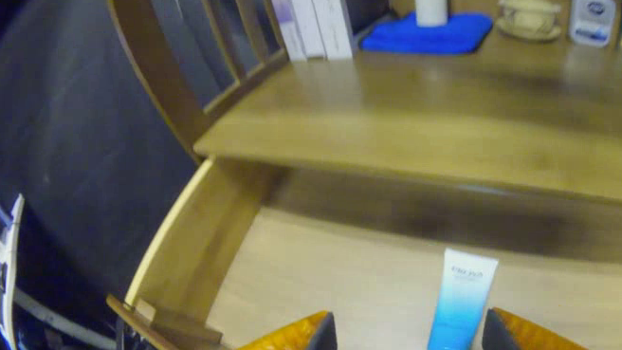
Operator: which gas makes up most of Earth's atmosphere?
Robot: Nitrogen
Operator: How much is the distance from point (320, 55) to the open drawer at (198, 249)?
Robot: 11.5 inches
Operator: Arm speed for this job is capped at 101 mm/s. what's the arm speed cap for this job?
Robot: The arm speed is capped at 101 mm/s.
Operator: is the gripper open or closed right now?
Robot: The gripper is open.
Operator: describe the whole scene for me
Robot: An open wooden drawer with a white-to-blue tube in it fills the lower part of the view, with orange and dark gripper fingers at the bottom edge. The wooden top above it holds upright white boxes, a folded blue cloth with a white cylindrical item on it, and a few other items toward the right. A dark area with a few pale bars is on the left.
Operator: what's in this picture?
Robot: A wrist-camera view of a wooden piece of furniture with an open drawer holding a squeeze tube, and several items on the surface above it.
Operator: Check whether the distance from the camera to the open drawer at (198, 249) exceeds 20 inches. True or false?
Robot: false
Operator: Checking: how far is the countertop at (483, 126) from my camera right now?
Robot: 7.4 inches
